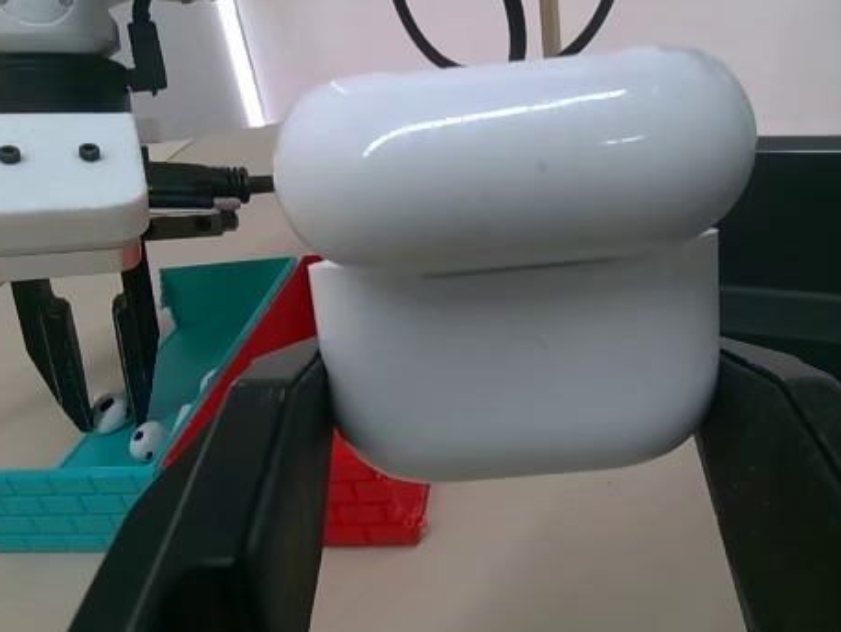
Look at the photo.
Not the length, the width: how wide is the white case located at column 518, row 263? Around 1.9 inches.
depth from camera for the white case located at column 518, row 263 Around 3.0 inches.
